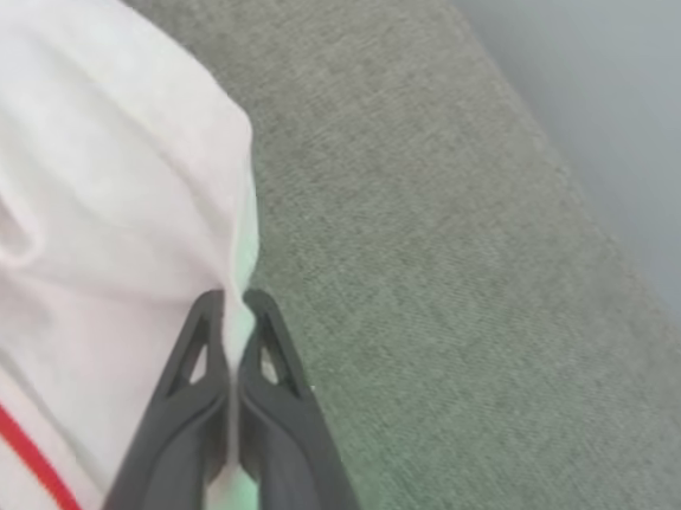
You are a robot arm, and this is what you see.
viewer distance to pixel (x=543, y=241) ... 7.3 in
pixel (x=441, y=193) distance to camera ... 7.0 in
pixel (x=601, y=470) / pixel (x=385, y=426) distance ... 2.7 in
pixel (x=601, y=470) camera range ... 7.5 in
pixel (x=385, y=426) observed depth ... 6.5 in
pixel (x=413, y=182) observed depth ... 6.9 in
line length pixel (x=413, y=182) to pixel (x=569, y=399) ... 3.0 in
